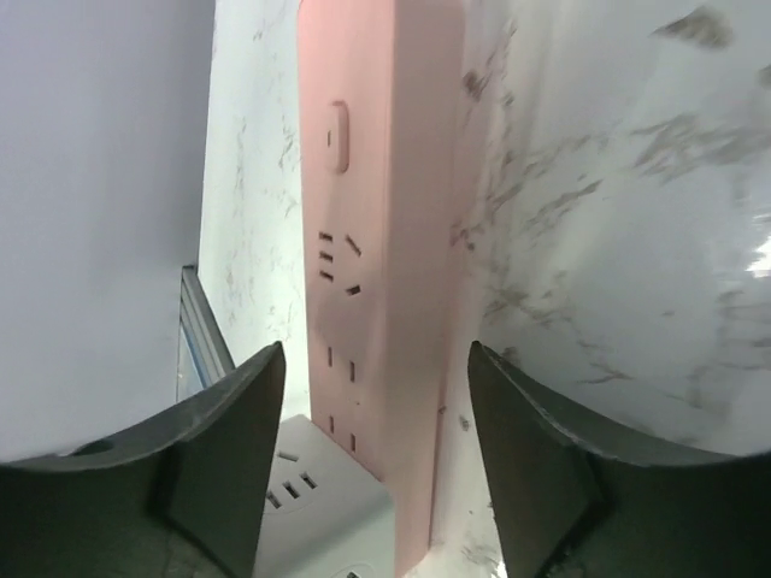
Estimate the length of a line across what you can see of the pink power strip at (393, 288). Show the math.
Physical span ~ 5.0 cm
Edges: (305, 288), (454, 288)
Span in pixels = 454 - 305 = 149 px
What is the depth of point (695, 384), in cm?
9.9
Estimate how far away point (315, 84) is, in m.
0.126
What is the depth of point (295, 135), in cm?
25.1
